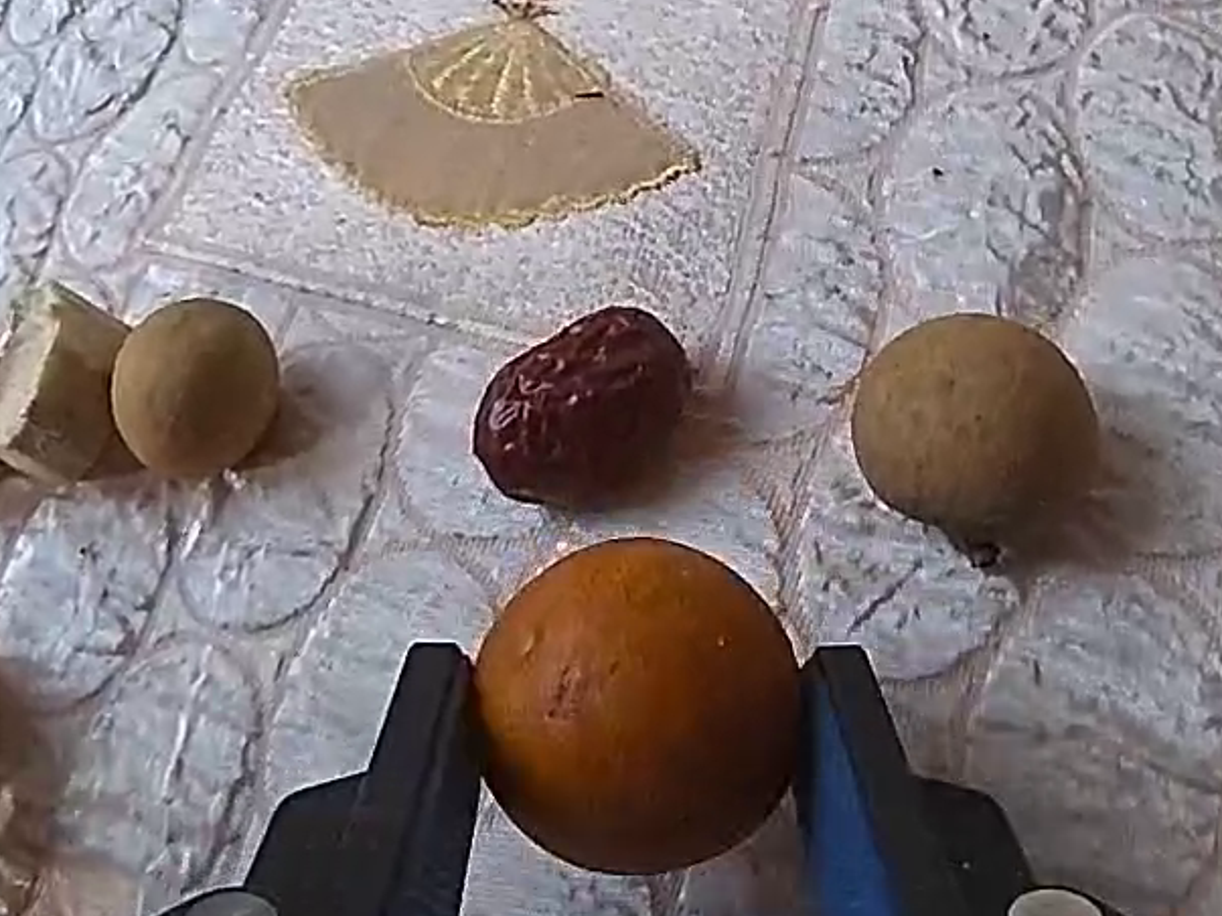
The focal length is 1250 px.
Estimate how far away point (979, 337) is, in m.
0.135
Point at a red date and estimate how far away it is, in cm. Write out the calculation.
Location: (574, 426)
Endpoints: (488, 473), (685, 353)
Apparent size = sqrt((685 - 488)^2 + (473 - 353)^2) = 231 px
True size ≈ 2.9 cm
Depth = focal length * true size / apparent size = 1250 * 2.9 / 231 = 15.7 cm
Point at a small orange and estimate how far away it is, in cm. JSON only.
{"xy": [641, 700], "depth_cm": 10.5}
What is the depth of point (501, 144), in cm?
19.4
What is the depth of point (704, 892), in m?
0.132
